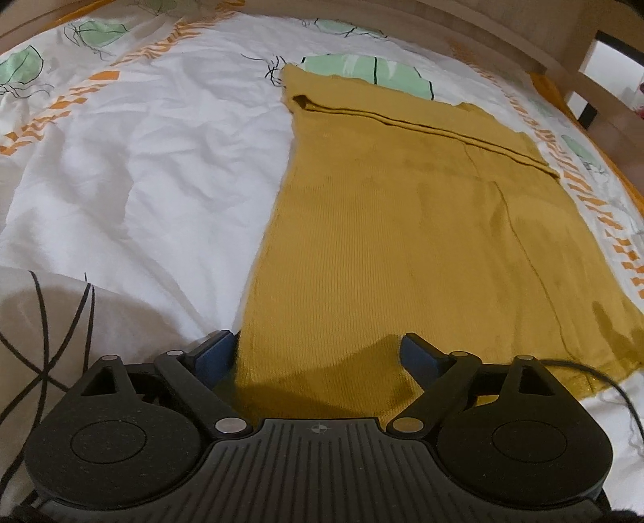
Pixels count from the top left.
Can you tell how far the white sheet near 140,181 is from the camera, in cm?
=> 17.3
For this image, is the mustard knit garment near 381,225 less than 10 centimetres away from the camera?
=> No
How far is the point at 276,51 from where the picture was taken, in cm?
=> 42.5
Which of the point at 408,296 or the point at 292,208 is the shorter distance from the camera?
=> point at 408,296
Estimate how far the point at 213,90 lies from the white sheet near 140,181 in the physical scene. I need it in cm.
=> 16.8
Find the depth of the point at 213,90. I need it in cm.
=> 27.2
